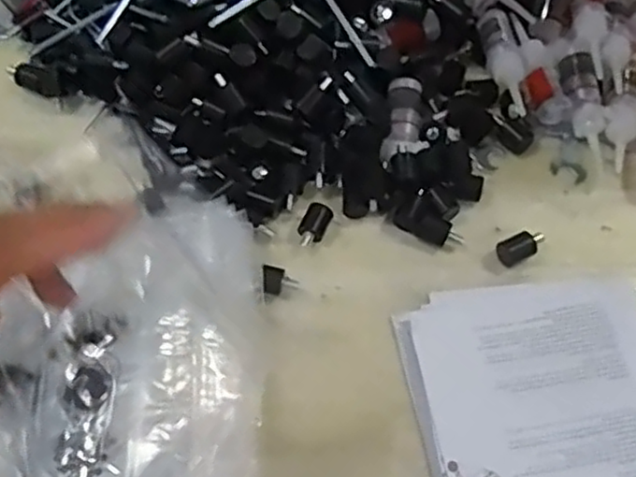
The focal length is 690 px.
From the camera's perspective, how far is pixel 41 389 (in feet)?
1.422

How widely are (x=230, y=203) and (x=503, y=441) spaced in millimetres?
243

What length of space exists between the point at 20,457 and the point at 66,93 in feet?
0.954

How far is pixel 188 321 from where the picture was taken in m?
0.446

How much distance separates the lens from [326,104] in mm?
523

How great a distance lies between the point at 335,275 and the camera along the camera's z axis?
50.0cm

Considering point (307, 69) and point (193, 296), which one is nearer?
point (193, 296)

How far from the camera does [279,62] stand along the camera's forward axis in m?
0.530

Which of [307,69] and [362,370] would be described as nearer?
[362,370]

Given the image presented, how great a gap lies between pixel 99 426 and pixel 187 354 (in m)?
0.070

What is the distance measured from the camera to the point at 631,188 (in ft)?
1.787

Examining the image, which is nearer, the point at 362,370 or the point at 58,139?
the point at 362,370

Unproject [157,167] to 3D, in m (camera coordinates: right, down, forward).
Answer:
(-0.121, -0.051, 0.528)

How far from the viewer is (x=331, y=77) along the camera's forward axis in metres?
0.531

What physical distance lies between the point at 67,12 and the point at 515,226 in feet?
1.327

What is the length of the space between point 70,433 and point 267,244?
0.183 m

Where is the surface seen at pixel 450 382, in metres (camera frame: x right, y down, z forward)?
(0.088, 0.097, 0.450)

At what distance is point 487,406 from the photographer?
17.42 inches

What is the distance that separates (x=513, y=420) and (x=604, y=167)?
0.224m

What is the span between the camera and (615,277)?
0.500 metres

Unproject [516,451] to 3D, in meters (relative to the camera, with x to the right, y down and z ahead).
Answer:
(0.127, 0.137, 0.428)
